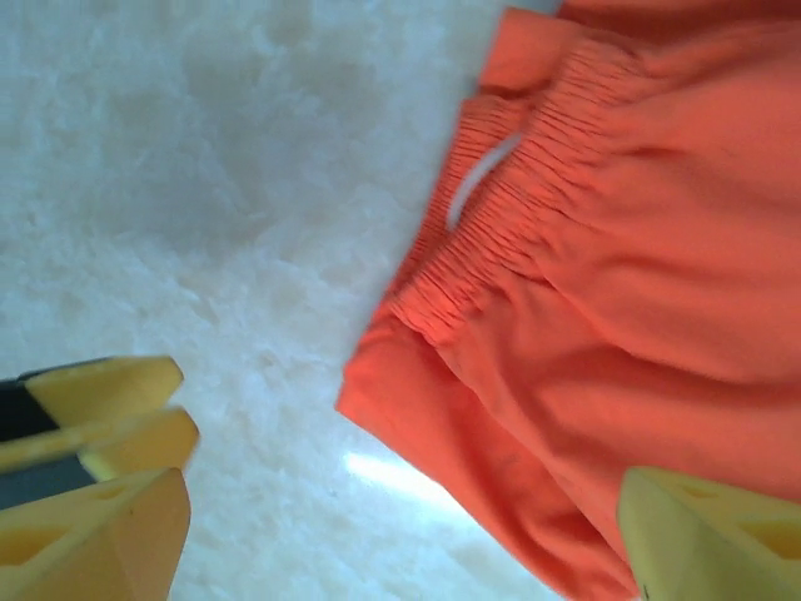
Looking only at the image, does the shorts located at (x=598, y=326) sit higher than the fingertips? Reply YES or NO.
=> YES.
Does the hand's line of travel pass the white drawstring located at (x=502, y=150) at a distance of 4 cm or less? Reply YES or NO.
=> NO.
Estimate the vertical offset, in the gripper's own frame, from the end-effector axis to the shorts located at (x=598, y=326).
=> 4.9 cm down.
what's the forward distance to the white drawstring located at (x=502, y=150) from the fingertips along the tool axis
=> Approx. 20.7 cm.
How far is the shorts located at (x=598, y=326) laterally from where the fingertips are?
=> 10.4 cm right.
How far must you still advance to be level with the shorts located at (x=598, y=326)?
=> Approx. 15.8 cm.
